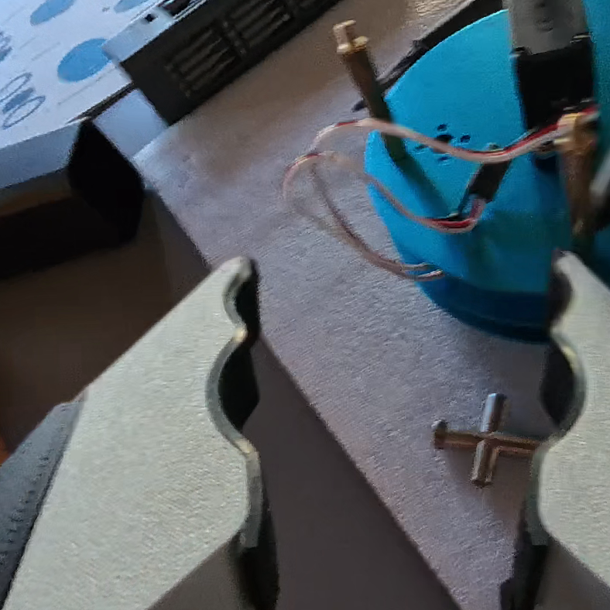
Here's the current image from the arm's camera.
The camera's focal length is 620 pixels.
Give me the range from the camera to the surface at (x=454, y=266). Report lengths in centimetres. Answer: 16.5
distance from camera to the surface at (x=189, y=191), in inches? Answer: 11.9
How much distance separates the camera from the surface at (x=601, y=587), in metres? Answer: 0.061
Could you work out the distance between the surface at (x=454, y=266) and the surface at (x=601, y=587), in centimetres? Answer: 11.2
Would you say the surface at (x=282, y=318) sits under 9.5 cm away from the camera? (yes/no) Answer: no
